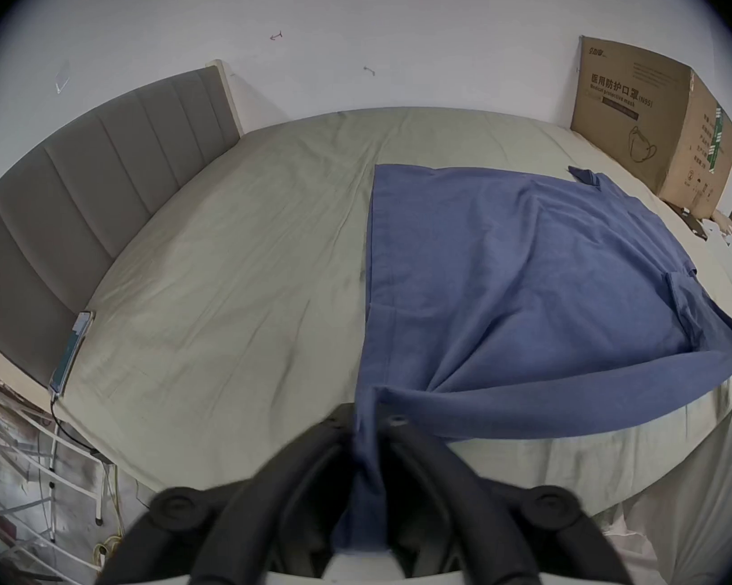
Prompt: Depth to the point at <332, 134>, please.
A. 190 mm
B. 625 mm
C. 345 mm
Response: B

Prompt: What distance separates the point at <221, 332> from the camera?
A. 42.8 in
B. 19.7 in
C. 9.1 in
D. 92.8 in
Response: C

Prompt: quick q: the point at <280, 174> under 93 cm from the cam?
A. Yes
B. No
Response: A

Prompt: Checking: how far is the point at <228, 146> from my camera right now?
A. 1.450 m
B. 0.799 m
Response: B

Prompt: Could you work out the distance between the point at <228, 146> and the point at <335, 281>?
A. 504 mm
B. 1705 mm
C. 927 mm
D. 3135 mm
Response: C

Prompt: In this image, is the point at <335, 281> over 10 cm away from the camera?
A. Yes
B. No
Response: A

